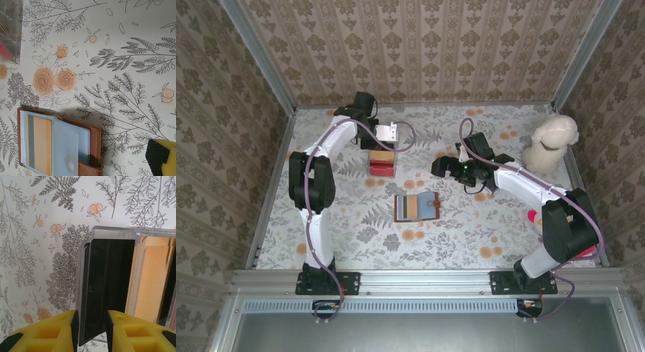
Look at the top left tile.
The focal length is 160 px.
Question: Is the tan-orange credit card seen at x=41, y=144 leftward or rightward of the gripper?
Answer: Left

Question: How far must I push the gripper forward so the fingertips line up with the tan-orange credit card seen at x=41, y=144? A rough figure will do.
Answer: 113mm

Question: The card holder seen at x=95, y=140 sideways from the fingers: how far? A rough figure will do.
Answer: Right by 32mm

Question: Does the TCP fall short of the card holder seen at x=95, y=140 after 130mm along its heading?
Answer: No

